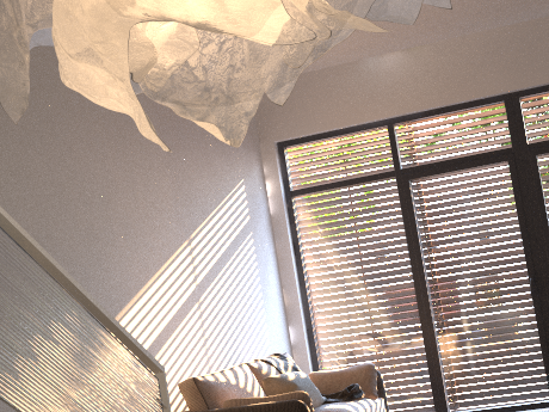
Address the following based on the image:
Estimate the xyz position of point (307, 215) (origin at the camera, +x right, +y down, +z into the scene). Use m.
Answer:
(0.32, 0.10, 10.33)

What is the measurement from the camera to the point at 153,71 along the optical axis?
5.45ft

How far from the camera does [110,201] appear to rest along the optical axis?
22.9ft

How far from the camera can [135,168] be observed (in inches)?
293

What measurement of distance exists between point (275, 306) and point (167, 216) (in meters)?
2.34

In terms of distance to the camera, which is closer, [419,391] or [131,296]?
[131,296]

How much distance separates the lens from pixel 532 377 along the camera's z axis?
31.5ft

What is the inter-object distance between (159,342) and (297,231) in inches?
129

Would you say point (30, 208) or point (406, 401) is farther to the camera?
point (406, 401)

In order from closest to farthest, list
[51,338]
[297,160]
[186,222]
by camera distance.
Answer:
[51,338] → [186,222] → [297,160]

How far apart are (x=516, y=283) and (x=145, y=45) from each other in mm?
8484

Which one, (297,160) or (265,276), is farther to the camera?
(297,160)

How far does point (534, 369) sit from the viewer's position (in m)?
9.59

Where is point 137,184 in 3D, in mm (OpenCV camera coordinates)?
(-961, -149, 7433)

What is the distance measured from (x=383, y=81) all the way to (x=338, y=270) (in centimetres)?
185

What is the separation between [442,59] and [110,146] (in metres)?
3.91

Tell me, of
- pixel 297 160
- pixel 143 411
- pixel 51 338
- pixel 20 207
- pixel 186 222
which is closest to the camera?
pixel 51 338

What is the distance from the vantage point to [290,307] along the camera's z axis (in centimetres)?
1015

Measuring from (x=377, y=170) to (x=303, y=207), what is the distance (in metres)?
0.81

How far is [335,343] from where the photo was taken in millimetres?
10170

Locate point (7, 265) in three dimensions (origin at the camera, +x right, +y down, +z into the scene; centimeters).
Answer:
(-98, 22, 388)

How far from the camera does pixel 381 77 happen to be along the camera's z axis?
10.0 m

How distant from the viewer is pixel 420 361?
9908 mm
